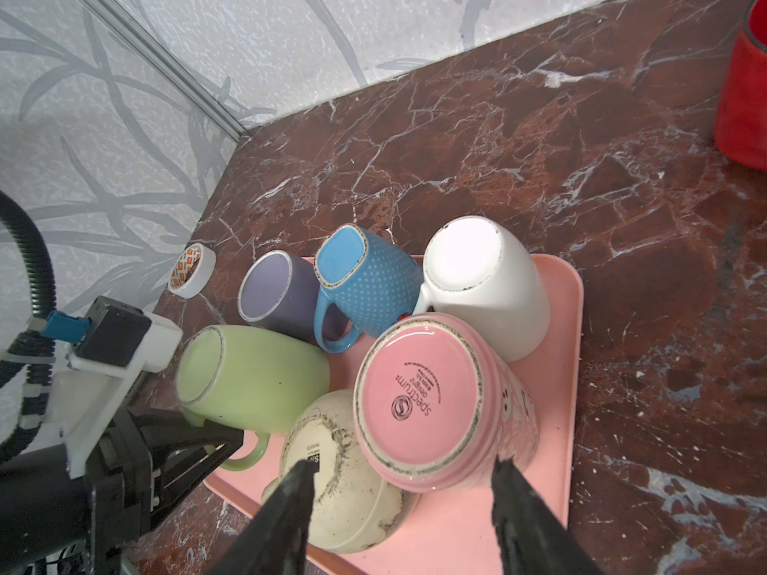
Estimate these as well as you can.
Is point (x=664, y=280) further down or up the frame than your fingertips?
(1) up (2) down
(1) up
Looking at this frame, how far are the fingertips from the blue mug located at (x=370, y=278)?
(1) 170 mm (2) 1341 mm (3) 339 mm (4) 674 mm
(1) 170 mm
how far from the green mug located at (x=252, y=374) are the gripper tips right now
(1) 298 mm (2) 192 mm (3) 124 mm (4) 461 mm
(2) 192 mm
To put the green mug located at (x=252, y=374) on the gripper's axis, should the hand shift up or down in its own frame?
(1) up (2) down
(2) down
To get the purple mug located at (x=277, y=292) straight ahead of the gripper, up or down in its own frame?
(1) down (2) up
(1) down
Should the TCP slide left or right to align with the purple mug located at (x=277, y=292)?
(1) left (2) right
(1) left
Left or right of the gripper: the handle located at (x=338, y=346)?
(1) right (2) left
(2) left
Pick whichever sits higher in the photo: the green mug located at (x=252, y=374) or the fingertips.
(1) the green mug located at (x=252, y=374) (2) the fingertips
(1) the green mug located at (x=252, y=374)
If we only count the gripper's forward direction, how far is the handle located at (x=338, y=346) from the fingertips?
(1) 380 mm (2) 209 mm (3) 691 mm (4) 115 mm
(2) 209 mm
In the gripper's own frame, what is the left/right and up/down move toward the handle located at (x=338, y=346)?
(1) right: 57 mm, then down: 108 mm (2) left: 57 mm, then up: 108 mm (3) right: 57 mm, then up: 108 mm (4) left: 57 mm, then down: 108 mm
(4) left: 57 mm, then down: 108 mm
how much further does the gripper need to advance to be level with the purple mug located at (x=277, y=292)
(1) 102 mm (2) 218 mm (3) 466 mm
(2) 218 mm
